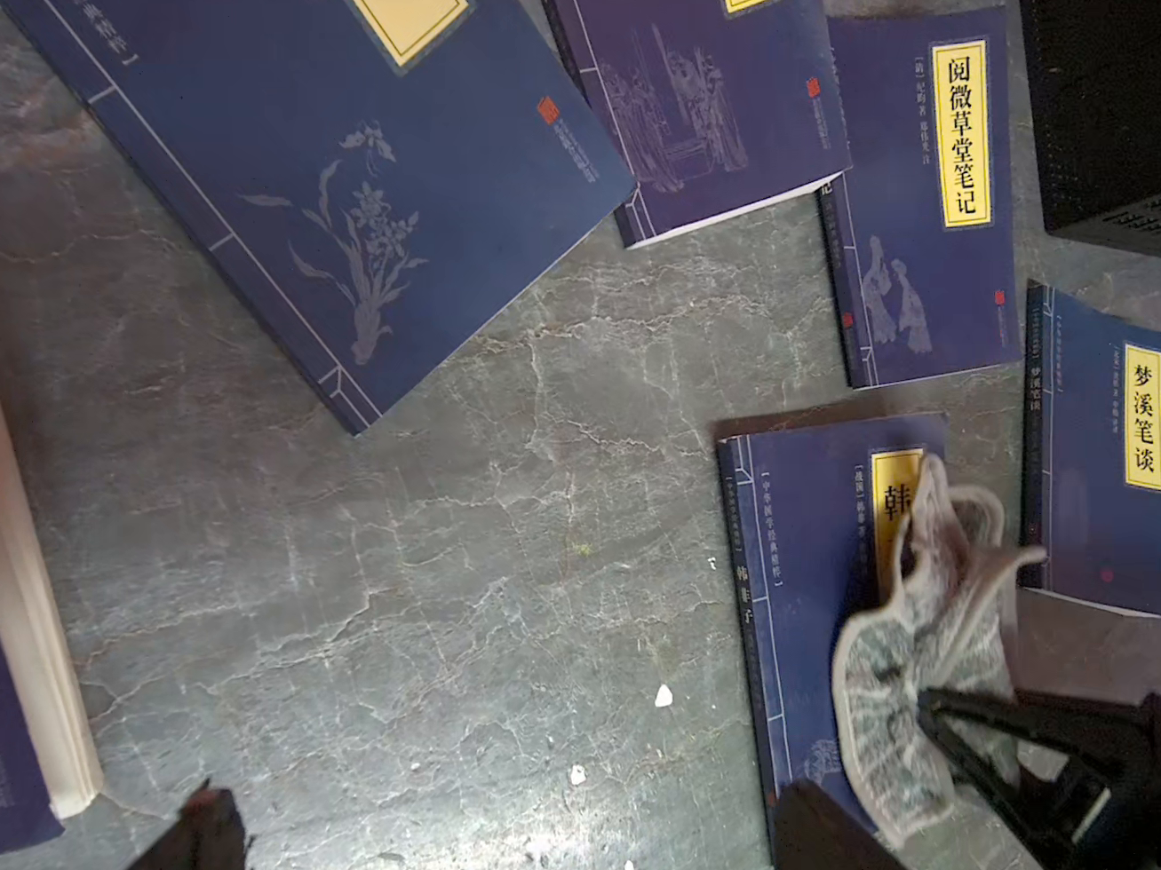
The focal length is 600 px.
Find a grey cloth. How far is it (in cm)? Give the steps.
Position in the image: (928, 640)
Opposite edges: (860, 801), (1001, 506)
Span in pixels = sqrt((1001 - 860)^2 + (801 - 506)^2) = 327 px
Physical span ≈ 16.0 cm
Depth = focal length * physical span / span in pixels = 600 * 16.0 / 327 = 29.4 cm
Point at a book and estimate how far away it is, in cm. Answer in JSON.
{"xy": [336, 99], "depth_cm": 19.9}
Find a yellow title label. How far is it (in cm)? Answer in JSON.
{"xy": [958, 63], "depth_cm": 33.4}
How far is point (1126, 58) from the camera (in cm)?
37.0
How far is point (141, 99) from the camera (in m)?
0.181
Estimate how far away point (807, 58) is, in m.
0.284
